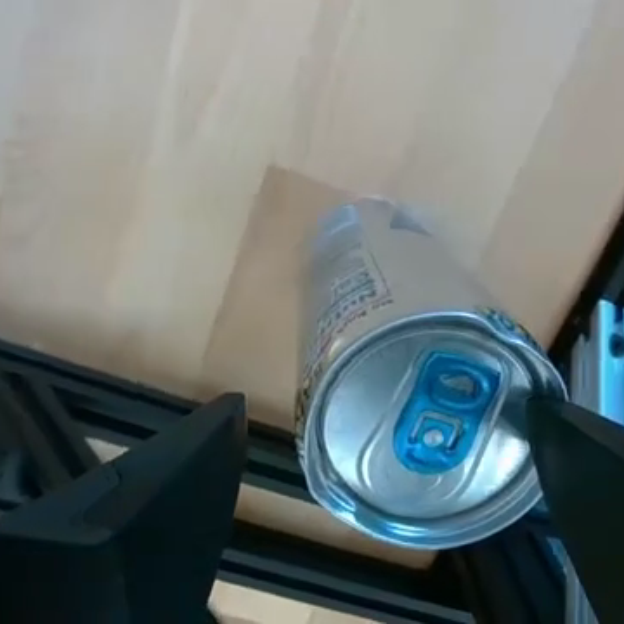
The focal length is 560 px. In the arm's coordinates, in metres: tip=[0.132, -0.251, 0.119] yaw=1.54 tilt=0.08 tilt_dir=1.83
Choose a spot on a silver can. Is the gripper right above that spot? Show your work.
Silver can: at (429, 425)
Spot straight below the gripper: (386, 409)
Gap right in the picture ≈ 0.009 m
Gap up in the picture ≈ -0.004 m
Picture right, in the arm's axes = (cos(yaw), sin(yaw)) = (cos(1.54), sin(1.54)) = (0.031, 1.000)
Picture up, in the arm's axes = (-sin(yaw), cos(yaw)) = (-1.000, 0.031)
Move = gap right · picture right + gap up · picture up = 0.009 · (0.031, 1.000) + (-0.004) · (-1.000, 0.031) = (0.004, 0.009) m
New position = tip + move = (0.132, -0.251) + (0.004, 0.009) = (0.136, -0.242) m
Distance to move = √(0.004² + 0.009²) = 0.010 m
Lined up (within 0.02 m)? 0.010 < 0.02, so yes
